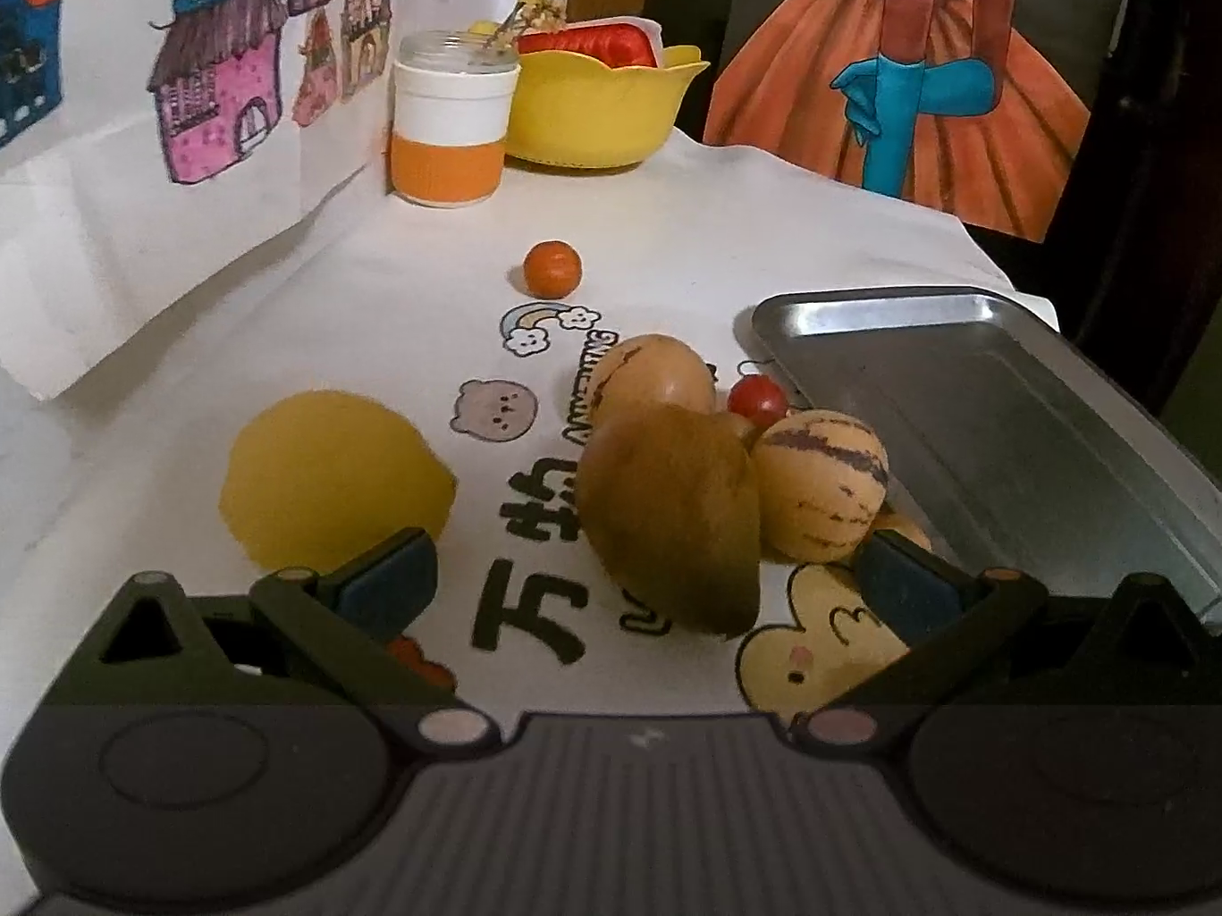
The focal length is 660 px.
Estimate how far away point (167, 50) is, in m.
0.167
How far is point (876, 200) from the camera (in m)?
0.612
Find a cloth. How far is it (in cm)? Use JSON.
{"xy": [400, 313], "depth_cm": 30.0}
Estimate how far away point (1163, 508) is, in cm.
25.4
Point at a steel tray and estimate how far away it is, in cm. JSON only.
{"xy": [1022, 458], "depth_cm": 27.9}
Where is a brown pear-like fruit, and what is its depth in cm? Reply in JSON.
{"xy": [669, 502], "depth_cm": 16.6}
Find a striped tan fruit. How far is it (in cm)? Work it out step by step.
Location: (822, 470)
Edge pixels: (813, 411), (833, 560)
Apparent size = sqrt((833 - 813)**2 + (560 - 411)**2) = 150 px
True size ~ 4.7 cm
Distance from the camera = focal length * true size / apparent size = 660 * 4.7 / 150 = 20.7 cm
